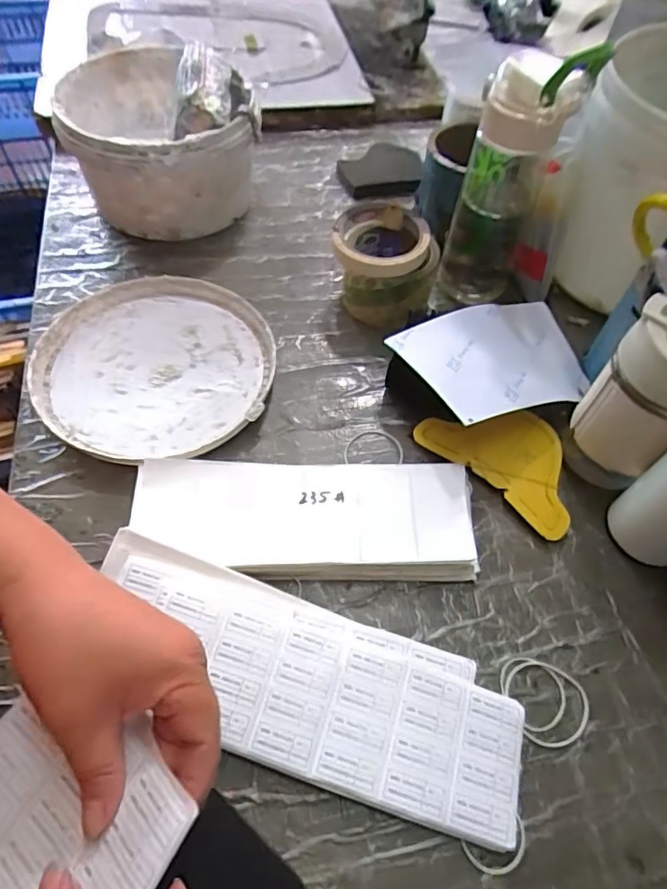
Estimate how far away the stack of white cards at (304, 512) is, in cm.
42.3
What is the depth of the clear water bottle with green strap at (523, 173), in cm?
50.7
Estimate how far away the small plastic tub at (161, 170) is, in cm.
61.7
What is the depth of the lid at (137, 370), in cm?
51.0
